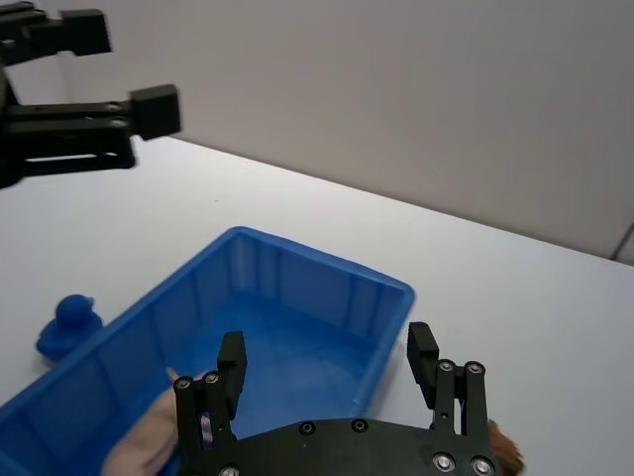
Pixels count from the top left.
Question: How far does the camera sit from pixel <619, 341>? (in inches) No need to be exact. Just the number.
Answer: 15

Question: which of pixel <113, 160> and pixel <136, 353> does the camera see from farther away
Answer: pixel <136, 353>

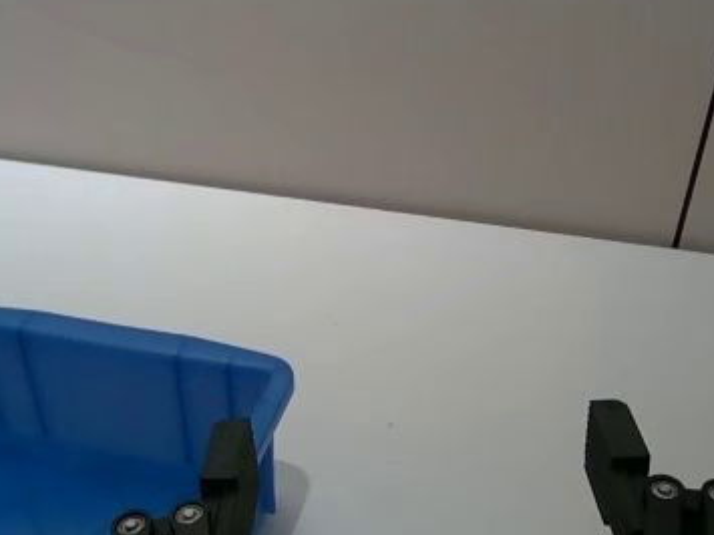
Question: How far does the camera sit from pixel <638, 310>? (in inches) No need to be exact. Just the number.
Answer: 20

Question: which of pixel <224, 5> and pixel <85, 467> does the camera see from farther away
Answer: pixel <224, 5>

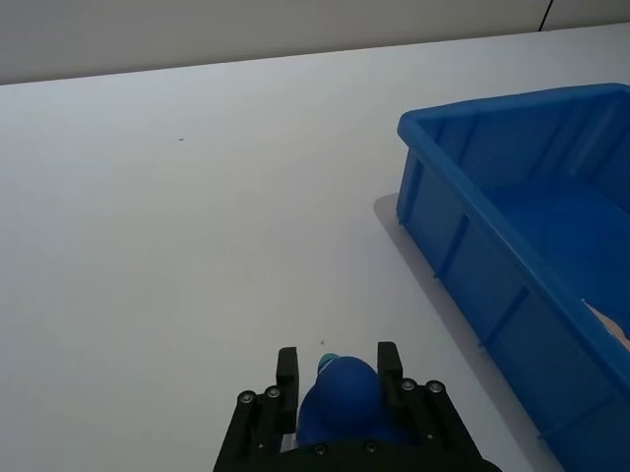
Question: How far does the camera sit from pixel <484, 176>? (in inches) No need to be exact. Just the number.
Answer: 10

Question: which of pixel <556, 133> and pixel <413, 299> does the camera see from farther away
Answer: pixel <556, 133>

